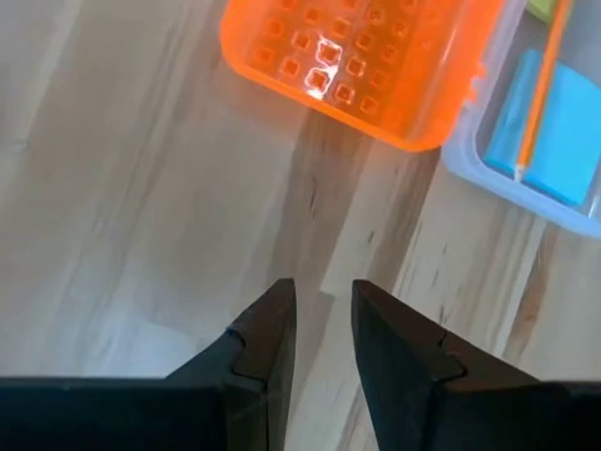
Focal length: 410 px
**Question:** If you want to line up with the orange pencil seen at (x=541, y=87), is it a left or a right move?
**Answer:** Right.

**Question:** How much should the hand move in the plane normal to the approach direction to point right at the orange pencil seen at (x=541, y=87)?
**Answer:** Right: 14.1 cm, then up: 5.3 cm.

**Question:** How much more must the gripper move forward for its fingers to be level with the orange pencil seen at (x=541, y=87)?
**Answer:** 16.4 cm.

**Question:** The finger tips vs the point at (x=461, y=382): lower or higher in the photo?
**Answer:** Higher.

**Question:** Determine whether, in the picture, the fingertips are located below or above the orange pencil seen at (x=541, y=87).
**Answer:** Below.

